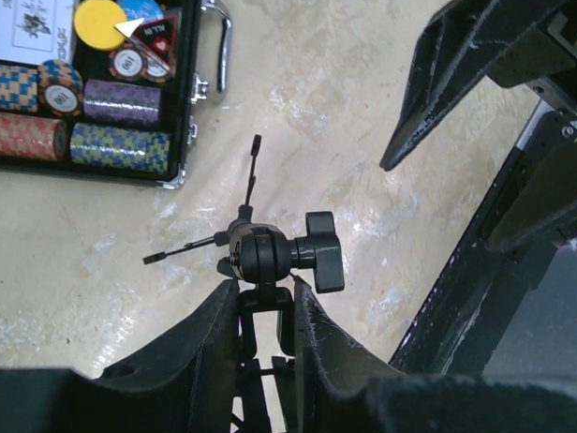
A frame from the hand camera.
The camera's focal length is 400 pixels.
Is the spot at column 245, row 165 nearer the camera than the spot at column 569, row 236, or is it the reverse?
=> The spot at column 245, row 165.
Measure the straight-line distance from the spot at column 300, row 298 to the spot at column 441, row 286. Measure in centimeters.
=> ~42.0 cm.
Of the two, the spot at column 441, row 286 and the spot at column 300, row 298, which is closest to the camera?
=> The spot at column 300, row 298.
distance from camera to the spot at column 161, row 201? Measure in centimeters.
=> ~42.7 cm.
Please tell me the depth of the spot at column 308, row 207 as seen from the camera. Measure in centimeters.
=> ~46.2 cm.
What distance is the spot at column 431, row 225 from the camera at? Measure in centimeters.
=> ~49.5 cm.
